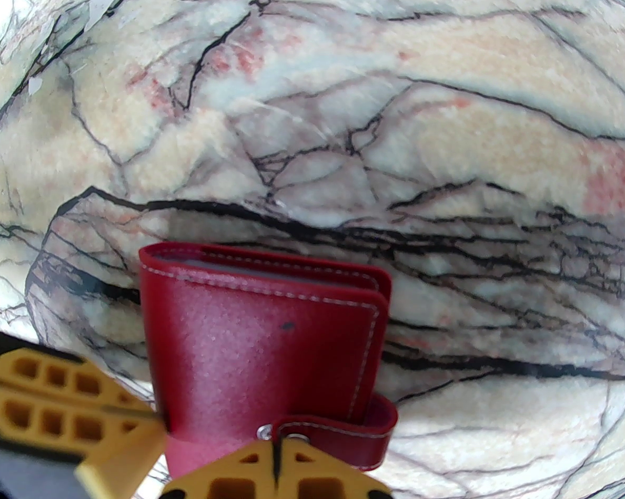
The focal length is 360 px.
Prompt: For this image, determine the depth of pixel x=227, y=374. Roughly is fine.
Response: 9 cm

Prompt: For this image, determine the depth of pixel x=396, y=107. Roughly is fine.
Response: 9 cm

Prompt: For this image, determine the depth of pixel x=441, y=424. Roughly is fine.
Response: 10 cm

Prompt: For this image, determine the depth of pixel x=422, y=373. Roughly is fine.
Response: 10 cm

Prompt: For this image, determine the depth of pixel x=210, y=455. Roughly is fine.
Response: 10 cm

Prompt: For this image, determine the depth of pixel x=421, y=54. Roughly is fine.
Response: 8 cm

